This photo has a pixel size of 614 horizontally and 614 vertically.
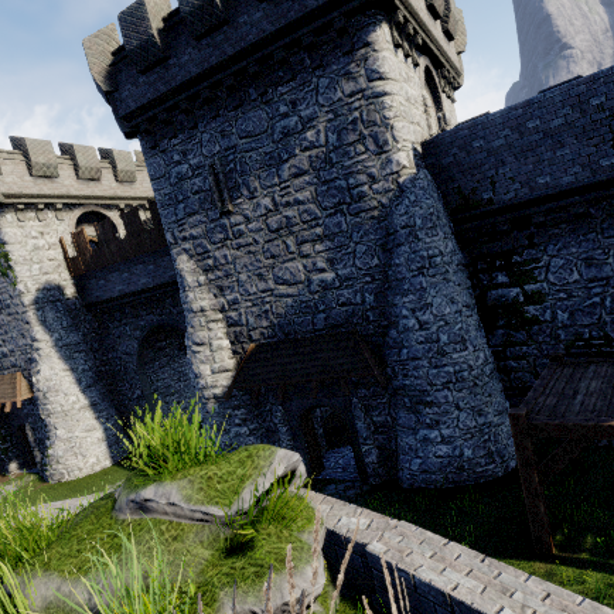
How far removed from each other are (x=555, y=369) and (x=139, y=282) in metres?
18.9

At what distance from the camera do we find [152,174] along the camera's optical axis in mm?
17427

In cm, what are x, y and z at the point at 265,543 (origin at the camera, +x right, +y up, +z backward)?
(-37, -217, -409)

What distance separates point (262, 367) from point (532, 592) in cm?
1317

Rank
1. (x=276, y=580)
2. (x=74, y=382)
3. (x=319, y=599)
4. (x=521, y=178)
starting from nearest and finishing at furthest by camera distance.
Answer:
(x=276, y=580) < (x=319, y=599) < (x=521, y=178) < (x=74, y=382)

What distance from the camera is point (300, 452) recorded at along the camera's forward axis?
16581 mm

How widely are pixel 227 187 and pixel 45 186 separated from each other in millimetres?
13897

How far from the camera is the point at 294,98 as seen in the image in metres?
14.0

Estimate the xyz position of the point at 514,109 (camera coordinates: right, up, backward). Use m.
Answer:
(5.63, 5.32, -12.15)

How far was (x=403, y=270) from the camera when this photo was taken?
514 inches

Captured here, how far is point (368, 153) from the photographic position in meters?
13.2

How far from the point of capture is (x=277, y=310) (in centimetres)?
1584

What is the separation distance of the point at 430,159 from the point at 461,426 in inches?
317

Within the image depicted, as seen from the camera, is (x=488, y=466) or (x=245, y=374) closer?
(x=488, y=466)

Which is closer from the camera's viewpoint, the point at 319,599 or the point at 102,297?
the point at 319,599

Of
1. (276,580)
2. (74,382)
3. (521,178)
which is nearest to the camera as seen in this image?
(276,580)

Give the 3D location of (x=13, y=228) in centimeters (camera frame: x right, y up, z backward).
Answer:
(-1434, 381, -2309)

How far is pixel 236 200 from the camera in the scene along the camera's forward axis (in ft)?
51.8

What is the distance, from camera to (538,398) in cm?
983

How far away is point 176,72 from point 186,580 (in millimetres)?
15630

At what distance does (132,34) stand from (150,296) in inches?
451

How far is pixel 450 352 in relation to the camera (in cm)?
1249

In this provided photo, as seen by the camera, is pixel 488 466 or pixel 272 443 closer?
pixel 488 466
